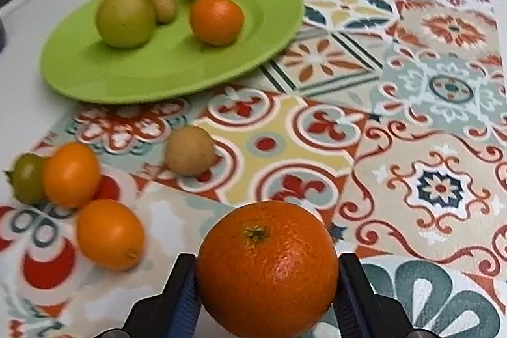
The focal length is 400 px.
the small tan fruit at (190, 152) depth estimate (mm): 201
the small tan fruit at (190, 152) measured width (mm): 26
